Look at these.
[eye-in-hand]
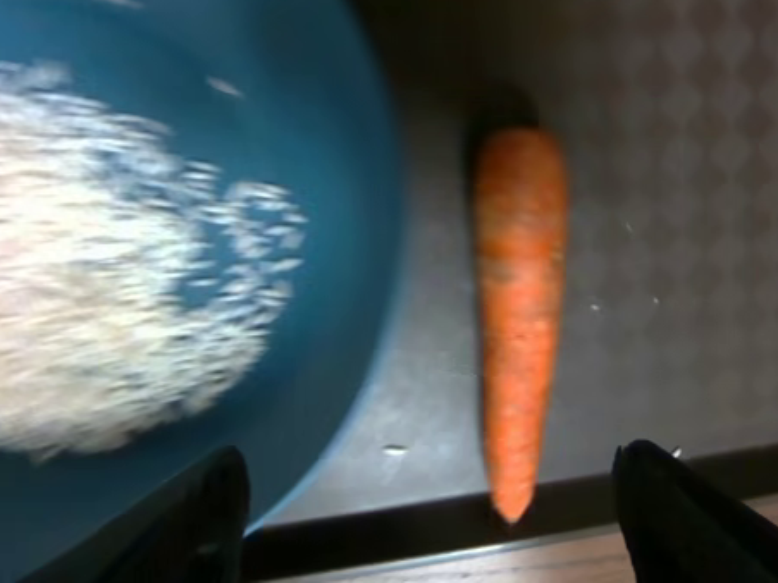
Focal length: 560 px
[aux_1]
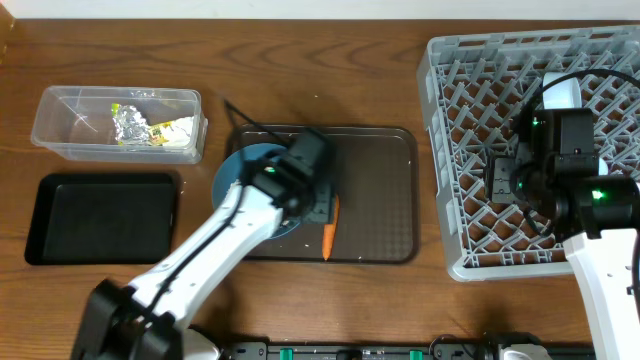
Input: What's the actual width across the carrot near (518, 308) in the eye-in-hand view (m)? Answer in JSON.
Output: {"answer_m": 0.024}
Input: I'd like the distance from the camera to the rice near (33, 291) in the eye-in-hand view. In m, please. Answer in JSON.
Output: {"answer_m": 0.167}
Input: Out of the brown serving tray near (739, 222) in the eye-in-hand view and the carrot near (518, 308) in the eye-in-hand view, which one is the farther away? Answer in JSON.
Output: {"answer": "brown serving tray"}
